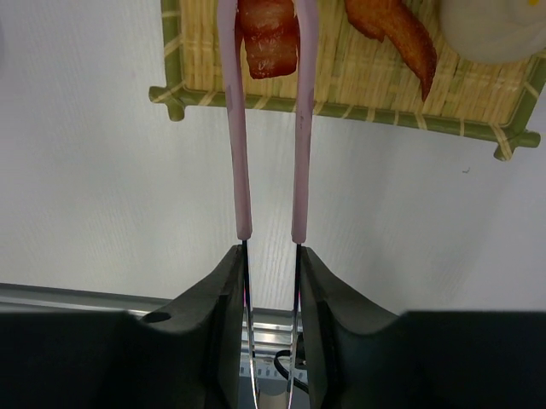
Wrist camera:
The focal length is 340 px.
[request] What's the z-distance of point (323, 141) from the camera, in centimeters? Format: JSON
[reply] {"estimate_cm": 23}
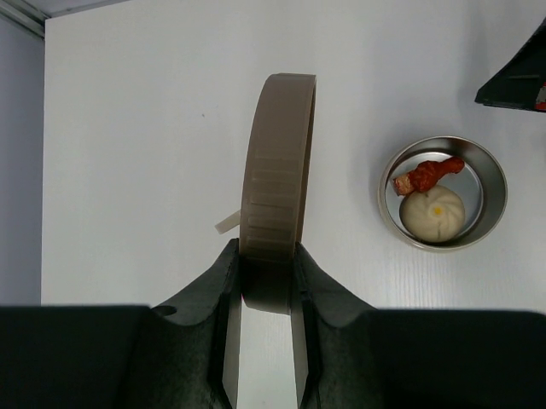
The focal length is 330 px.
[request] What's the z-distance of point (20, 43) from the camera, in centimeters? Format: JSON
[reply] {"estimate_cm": 51}
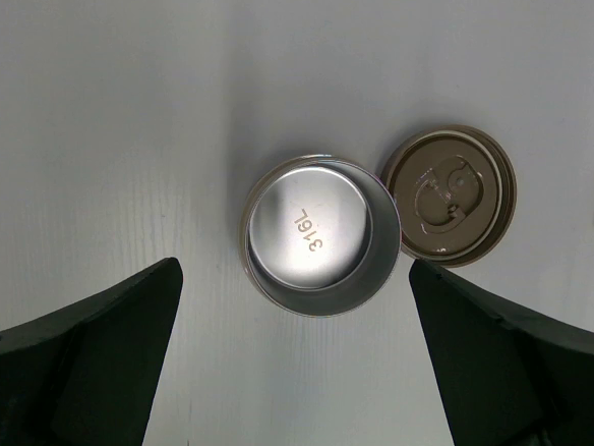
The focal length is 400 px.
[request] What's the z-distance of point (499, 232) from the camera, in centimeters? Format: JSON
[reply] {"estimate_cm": 33}
